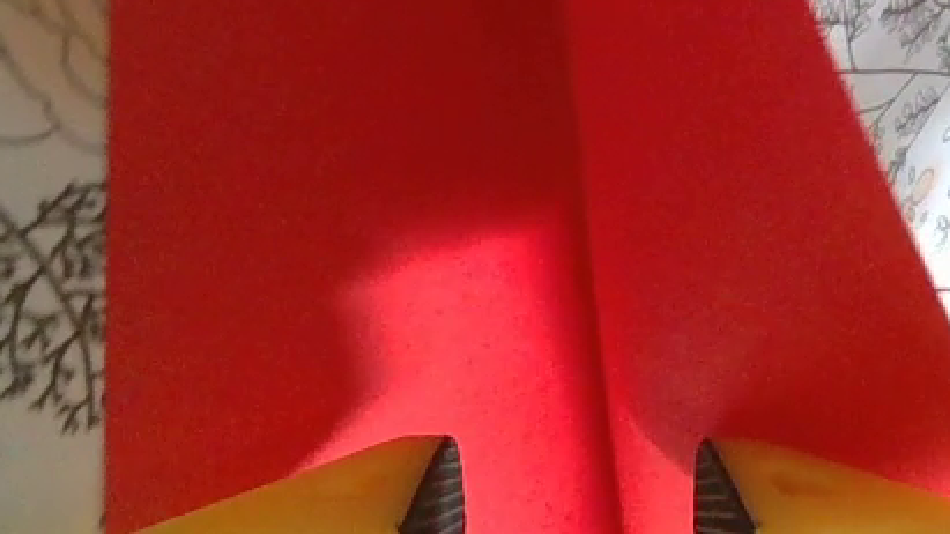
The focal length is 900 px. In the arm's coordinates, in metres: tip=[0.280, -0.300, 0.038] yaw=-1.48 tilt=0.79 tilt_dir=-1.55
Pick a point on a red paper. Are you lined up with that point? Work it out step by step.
Red paper: pixel (495, 158)
Spot straight below the gripper: (448, 374)
Error right in the image: about 0.009 m
Error up in the image: about 0.026 m
Image right, in the arm's axes = (cos(yaw), sin(yaw)) = (cos(-1.48), sin(-1.48)) = (0.091, -0.996)
Image up, in the arm's axes = (-sin(yaw), cos(yaw)) = (0.996, 0.091)
Move = error right * image right + error up * image up = 0.009 * (0.091, -0.996) + 0.026 * (0.996, 0.091) = (0.027, -0.007) m
Target = tip + move = (0.280, -0.300) + (0.027, -0.007) = (0.307, -0.307) m
Length of the move = sqrt(0.027^2 + (-0.007)^2) = 0.028 m
Lined up (within 0.02 m)? 0.028 >= 0.02, so no
